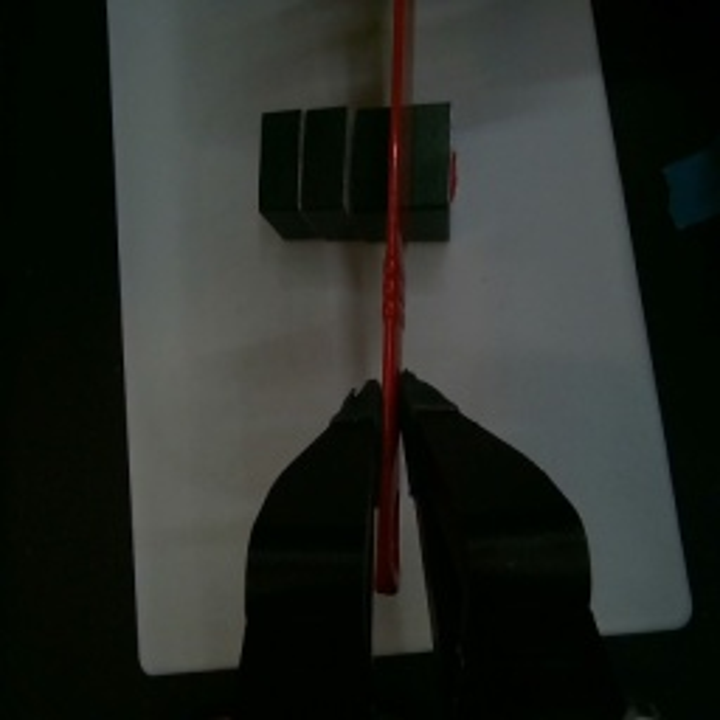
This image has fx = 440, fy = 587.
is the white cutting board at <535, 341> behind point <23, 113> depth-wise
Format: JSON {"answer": false}
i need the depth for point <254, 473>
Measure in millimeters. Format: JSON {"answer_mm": 231}
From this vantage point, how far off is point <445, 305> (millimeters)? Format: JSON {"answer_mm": 213}
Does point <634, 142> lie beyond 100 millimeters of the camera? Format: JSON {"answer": true}
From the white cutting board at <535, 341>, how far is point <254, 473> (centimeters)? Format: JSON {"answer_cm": 14.9}
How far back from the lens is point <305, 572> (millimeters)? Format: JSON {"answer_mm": 71}
